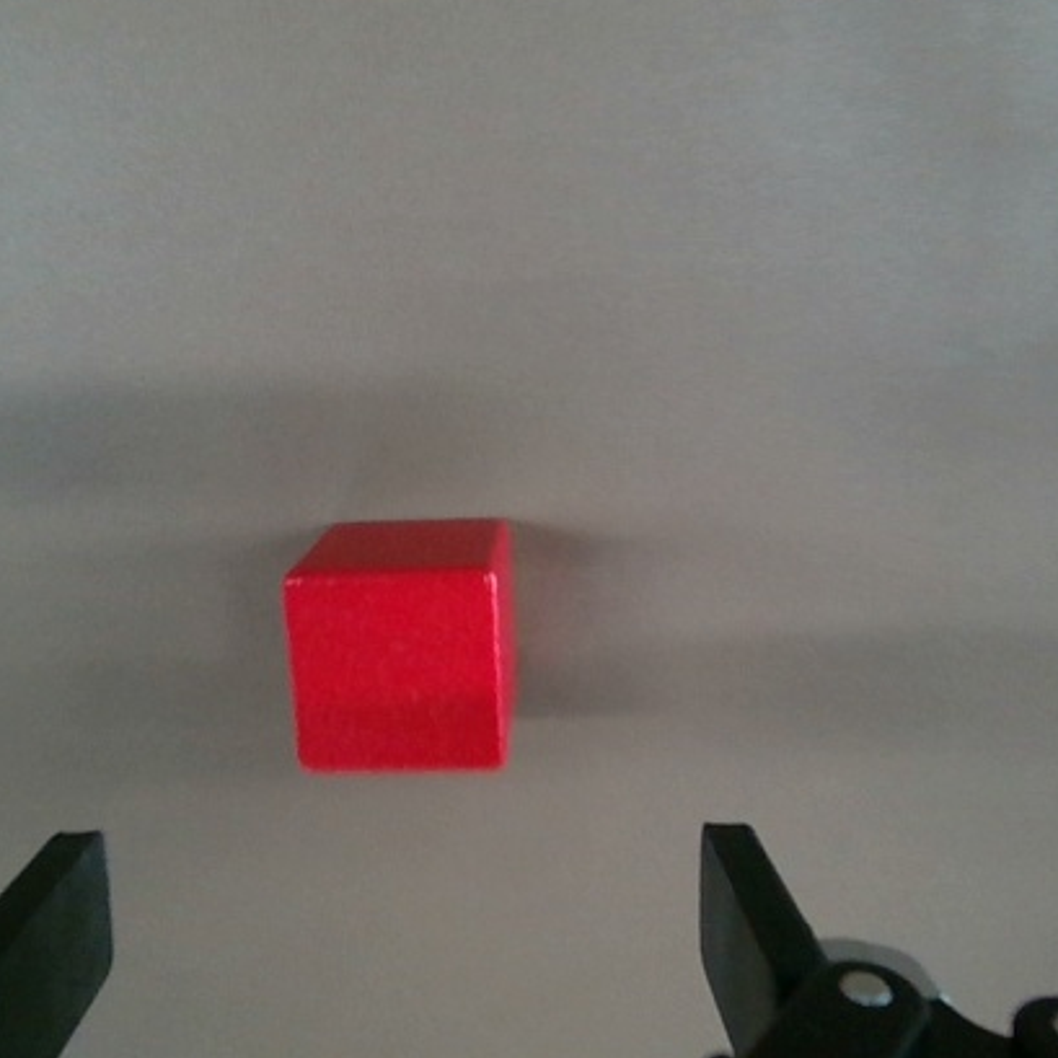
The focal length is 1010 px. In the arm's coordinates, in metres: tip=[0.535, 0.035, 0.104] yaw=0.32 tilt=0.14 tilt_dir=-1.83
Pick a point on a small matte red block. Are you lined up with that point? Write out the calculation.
Small matte red block: at (399, 606)
Going straight down, the gripper lands at: (452, 677)
Gap right in the picture ~ -0.011 m
Gap up in the picture ~ 0.017 m
Picture right, in the arm's axes = (cos(yaw), sin(yaw)) = (cos(0.32), sin(0.32)) = (0.949, 0.315)
Picture up, in the arm's axes = (-sin(yaw), cos(yaw)) = (-0.315, 0.949)
Move = gap right * picture right + gap up * picture up = -0.011 * (0.949, 0.315) + 0.017 * (-0.315, 0.949) = (-0.016, 0.013) m
Target = tip + move = (0.535, 0.035) + (-0.016, 0.013) = (0.519, 0.048) m
Length of the move = sqrt((-0.016)**2 + 0.013**2) = 0.021 m
Lined up (within 0.02 m)? 0.021 >= 0.02, so no
